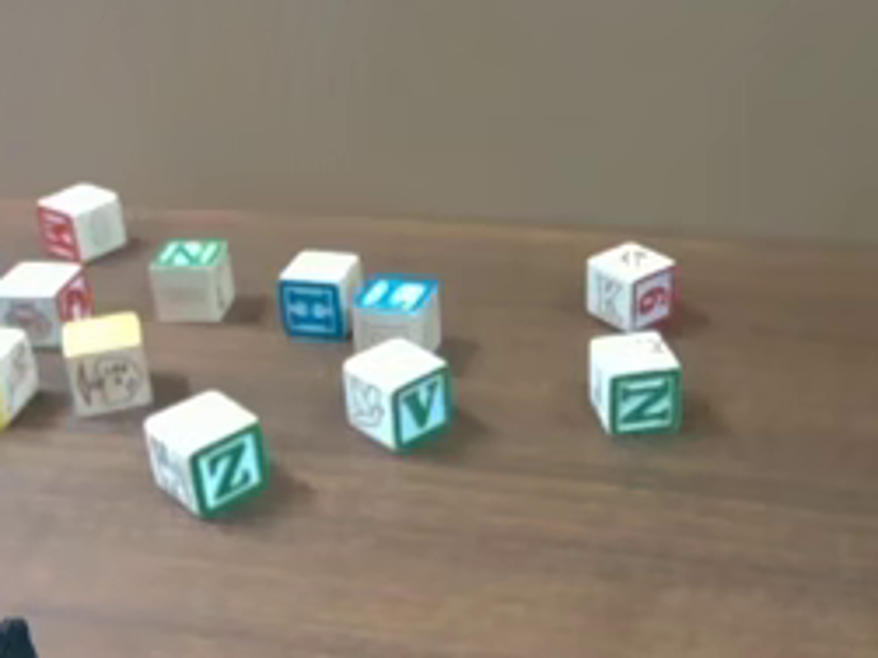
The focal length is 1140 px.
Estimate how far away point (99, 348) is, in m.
0.462
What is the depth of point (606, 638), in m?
0.359
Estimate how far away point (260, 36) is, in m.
0.623
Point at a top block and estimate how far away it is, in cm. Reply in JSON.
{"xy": [82, 215], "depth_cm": 59.3}
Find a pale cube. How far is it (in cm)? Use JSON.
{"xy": [204, 435], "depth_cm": 40.5}
